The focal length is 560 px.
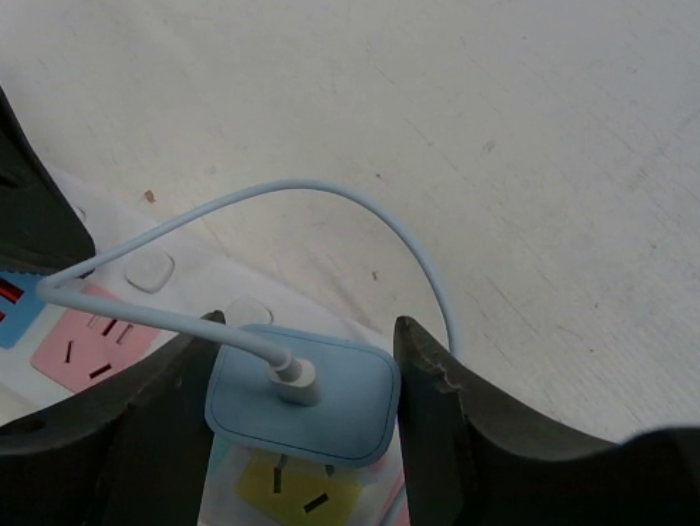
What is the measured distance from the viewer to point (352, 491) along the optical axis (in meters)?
0.166

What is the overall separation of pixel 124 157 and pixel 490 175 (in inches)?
6.55

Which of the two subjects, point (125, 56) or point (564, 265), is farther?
point (125, 56)

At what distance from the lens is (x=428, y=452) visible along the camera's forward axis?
0.303ft

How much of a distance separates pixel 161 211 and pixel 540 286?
0.163 meters

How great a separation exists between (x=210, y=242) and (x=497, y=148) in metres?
0.134

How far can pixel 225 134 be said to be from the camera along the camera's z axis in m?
0.258

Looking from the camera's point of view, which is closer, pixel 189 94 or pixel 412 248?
pixel 412 248

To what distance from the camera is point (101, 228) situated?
203mm

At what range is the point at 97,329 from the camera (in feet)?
0.613

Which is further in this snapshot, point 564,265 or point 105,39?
point 105,39

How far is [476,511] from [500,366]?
0.154m

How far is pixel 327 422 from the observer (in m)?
0.111

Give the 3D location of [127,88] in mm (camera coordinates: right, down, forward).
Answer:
(-110, -86, 270)

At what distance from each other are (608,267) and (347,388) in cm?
15.6

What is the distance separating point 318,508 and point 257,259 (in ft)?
0.341

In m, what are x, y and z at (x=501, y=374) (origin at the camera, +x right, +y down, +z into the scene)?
(0.057, 0.042, 0.210)

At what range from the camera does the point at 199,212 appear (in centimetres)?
23.6

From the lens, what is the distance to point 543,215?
23.8 centimetres

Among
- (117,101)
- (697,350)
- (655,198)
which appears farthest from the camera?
(117,101)

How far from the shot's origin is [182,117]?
0.860ft

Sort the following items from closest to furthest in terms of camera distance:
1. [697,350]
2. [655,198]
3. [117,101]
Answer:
[697,350], [655,198], [117,101]

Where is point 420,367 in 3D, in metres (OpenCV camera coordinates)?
(0.014, 0.020, 0.108)
